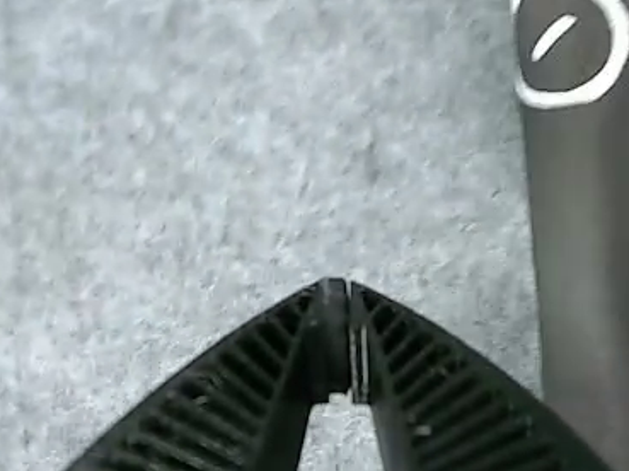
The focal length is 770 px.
- Determine the distance from pixel (304, 383) to pixel (515, 410). (in inches)
- 1.3 inches
- Estimate depth: pixel (60, 171). (in inches)
- 7.2 inches
- Report the depth value at pixel (500, 396). (in inches)
- 3.9 inches
- Work out how far pixel (287, 260) is from the camera's viewpoint. (in inches)
- 7.3 inches
- How far does pixel (515, 410) lie from the point of view of this shot (inches)?
- 3.8 inches
- does pixel (311, 219) sit closer to the lens than pixel (304, 383) does
Reply YES or NO.
- NO
- What is the depth value of pixel (375, 14) (inches)?
- 6.5 inches
- how far is it pixel (375, 14) to pixel (500, 396)
(in inches)
- 3.8 inches
